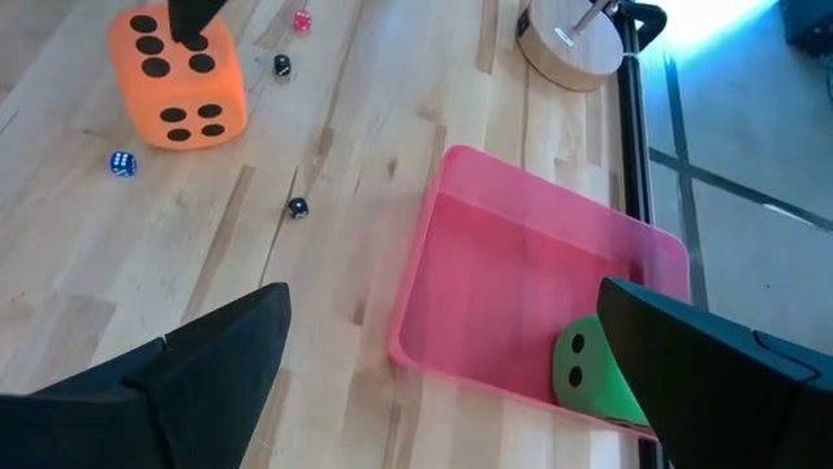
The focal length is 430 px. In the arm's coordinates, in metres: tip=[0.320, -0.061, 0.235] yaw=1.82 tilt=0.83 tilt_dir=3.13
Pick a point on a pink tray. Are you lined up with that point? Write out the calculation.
Pink tray: pixel (521, 275)
Where the gripper would land if it went straight down: (338, 387)
Gap right in the picture ≈ 0.168 m
Gap up in the picture ≈ 0.107 m
Picture right, in the arm's axes = (cos(yaw), sin(yaw)) = (cos(1.82), sin(1.82)) = (-0.247, 0.969)
Picture up, in the arm's axes = (-sin(yaw), cos(yaw)) = (-0.969, -0.247)
Move = gap right · picture right + gap up · picture up = 0.168 · (-0.247, 0.969) + 0.107 · (-0.969, -0.247) = (-0.145, 0.136) m
Target = tip + move = (0.320, -0.061) + (-0.145, 0.136) = (0.175, 0.075) m
Length of the move = √((-0.145)² + 0.136²) = 0.199 m
Lined up (within 0.02 m)? 0.199 ≥ 0.02, so no
